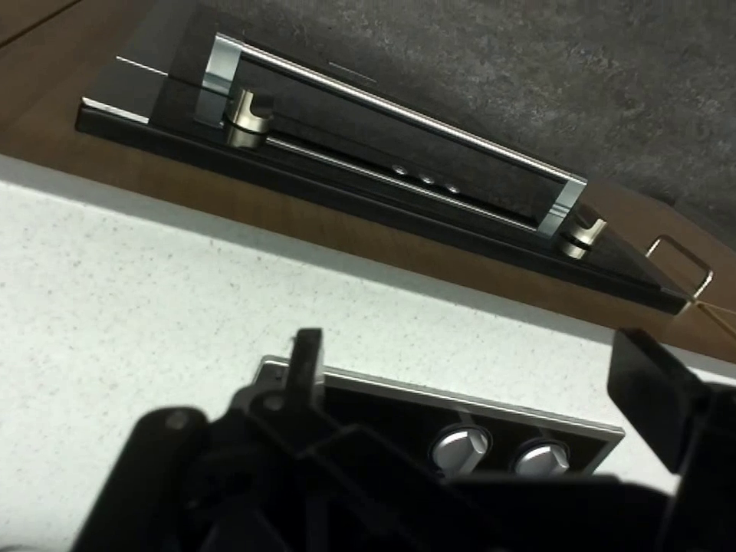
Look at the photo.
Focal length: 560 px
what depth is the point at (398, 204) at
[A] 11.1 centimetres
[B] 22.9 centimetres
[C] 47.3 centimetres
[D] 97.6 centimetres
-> [C] 47.3 centimetres
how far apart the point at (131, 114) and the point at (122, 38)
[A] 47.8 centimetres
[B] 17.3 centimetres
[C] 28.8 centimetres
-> [C] 28.8 centimetres
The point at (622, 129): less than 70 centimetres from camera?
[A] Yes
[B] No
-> [B] No
